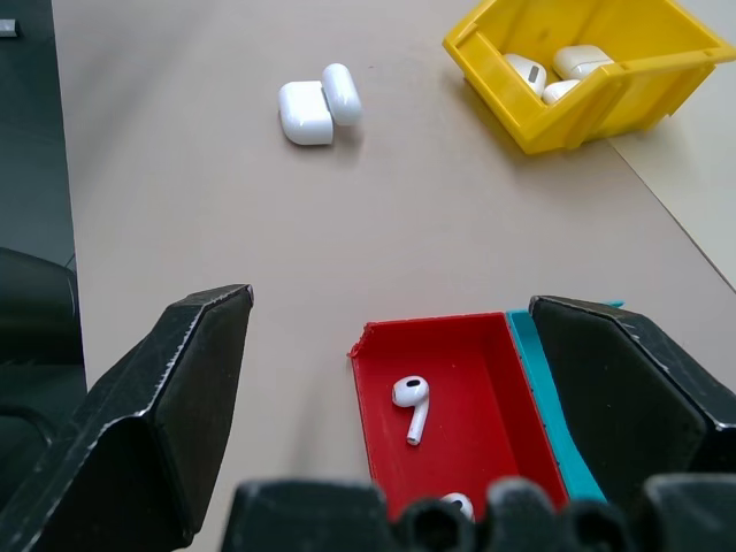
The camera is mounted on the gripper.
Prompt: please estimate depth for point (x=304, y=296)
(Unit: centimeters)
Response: Its depth is about 23.6 cm.

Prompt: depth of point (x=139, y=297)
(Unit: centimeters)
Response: Its depth is about 22.2 cm.

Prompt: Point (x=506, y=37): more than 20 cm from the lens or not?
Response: yes

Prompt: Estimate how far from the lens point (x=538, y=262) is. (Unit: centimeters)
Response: About 27.2 cm.

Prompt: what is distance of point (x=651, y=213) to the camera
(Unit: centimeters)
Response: Around 30.9 cm.

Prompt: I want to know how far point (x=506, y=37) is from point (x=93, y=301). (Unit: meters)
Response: Straight line: 0.340 m.

